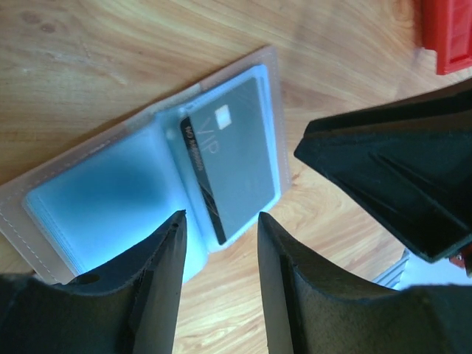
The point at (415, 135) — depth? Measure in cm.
13.1 cm
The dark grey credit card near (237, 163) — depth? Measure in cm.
18.2 cm
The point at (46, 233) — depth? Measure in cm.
12.6 cm
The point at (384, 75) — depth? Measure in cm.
31.0 cm
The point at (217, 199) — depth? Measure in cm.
17.9 cm
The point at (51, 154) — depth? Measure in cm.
11.9 cm
